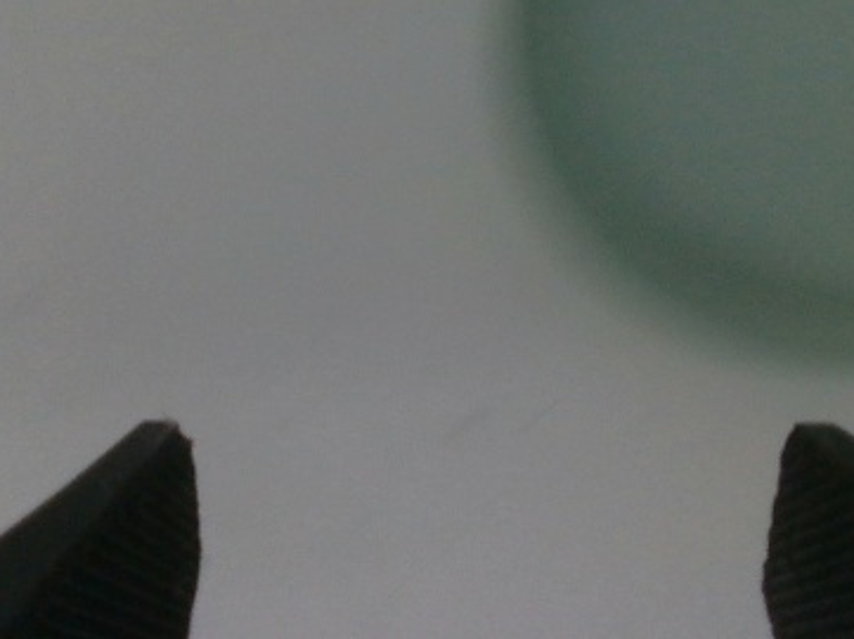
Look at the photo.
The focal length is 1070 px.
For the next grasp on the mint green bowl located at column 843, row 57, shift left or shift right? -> right
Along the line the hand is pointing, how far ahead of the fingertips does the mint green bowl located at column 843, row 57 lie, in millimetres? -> 182 millimetres
